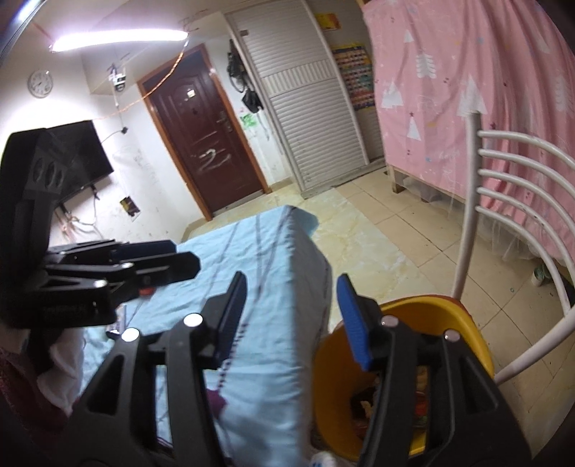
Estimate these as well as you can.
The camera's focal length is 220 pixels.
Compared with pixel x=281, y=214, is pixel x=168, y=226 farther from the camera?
yes
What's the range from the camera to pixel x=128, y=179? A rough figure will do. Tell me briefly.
Somewhere near 171 centimeters.
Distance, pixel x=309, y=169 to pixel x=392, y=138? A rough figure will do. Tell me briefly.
Roughly 88 centimeters in a straight line.
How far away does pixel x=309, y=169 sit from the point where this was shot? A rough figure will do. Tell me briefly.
About 205 centimeters.
